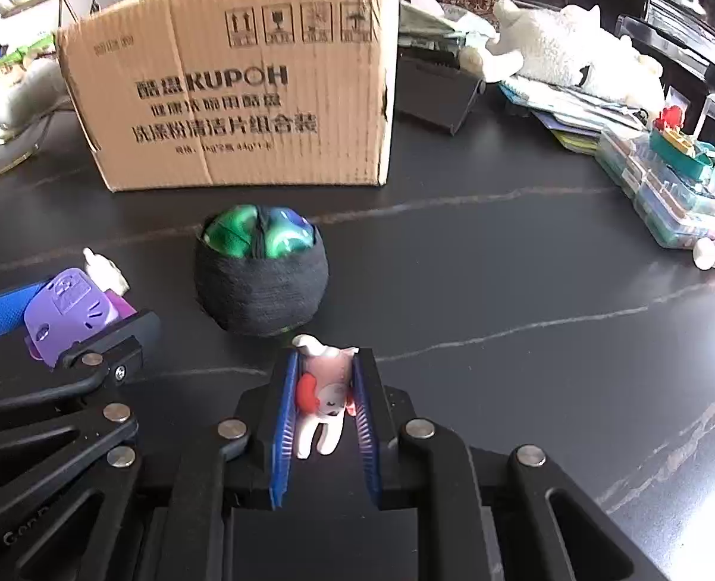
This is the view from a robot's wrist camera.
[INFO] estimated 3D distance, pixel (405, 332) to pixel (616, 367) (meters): 0.129
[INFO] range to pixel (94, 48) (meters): 0.151
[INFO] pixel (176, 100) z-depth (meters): 0.193
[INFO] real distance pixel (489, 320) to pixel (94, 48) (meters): 0.298
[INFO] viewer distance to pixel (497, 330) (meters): 0.186
